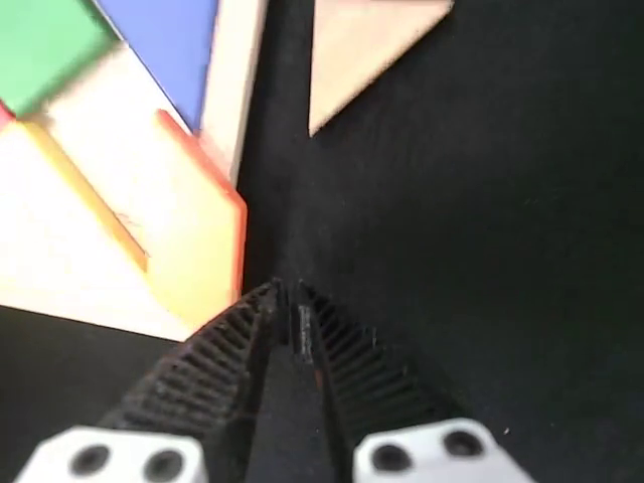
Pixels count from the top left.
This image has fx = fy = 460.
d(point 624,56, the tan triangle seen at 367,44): 0.071 m.
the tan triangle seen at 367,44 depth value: 0.120 m.
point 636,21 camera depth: 0.122 m.
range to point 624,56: 0.124 m.
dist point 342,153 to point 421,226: 0.032 m.
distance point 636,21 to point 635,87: 0.017 m.
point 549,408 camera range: 0.150 m.
